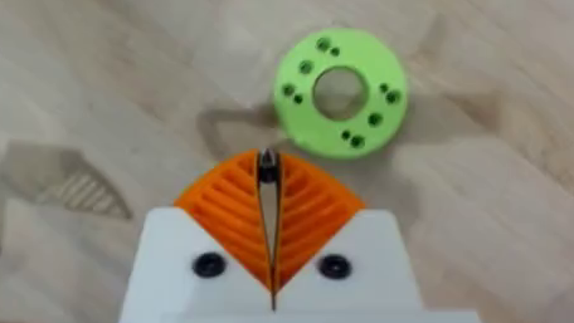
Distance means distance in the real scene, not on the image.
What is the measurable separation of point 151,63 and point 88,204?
11.4 cm

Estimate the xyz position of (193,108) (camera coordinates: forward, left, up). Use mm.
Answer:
(327, 68, 38)

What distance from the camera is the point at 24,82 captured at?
1.064 feet

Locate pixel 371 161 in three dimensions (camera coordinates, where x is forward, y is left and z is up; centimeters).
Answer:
(33.2, -6.0, 0.0)

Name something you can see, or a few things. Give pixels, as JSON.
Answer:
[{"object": "green ring", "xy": [340, 92]}]

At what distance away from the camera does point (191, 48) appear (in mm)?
323

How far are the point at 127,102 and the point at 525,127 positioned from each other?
28.2cm

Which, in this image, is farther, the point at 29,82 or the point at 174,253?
the point at 29,82

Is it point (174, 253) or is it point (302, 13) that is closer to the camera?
point (174, 253)

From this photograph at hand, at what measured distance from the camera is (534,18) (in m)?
0.324

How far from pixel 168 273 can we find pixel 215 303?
0.059 feet

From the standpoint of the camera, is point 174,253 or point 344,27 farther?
point 344,27

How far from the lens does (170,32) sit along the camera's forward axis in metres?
0.322

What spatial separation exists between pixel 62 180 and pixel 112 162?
0.040 metres

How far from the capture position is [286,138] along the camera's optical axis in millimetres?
330

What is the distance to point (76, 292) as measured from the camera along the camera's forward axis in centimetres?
34.0

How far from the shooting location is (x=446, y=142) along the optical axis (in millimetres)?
331

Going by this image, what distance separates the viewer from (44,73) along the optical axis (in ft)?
1.062
